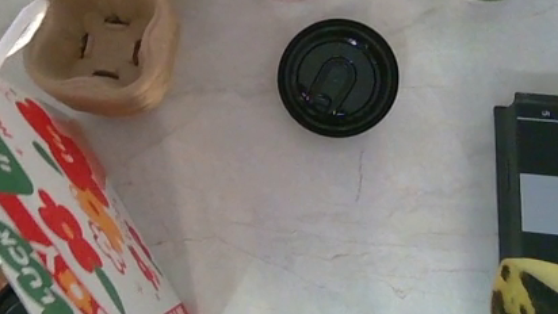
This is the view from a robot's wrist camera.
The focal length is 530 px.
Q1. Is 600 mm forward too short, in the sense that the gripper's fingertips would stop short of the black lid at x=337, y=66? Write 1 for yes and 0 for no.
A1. 0

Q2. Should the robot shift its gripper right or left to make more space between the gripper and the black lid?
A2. left

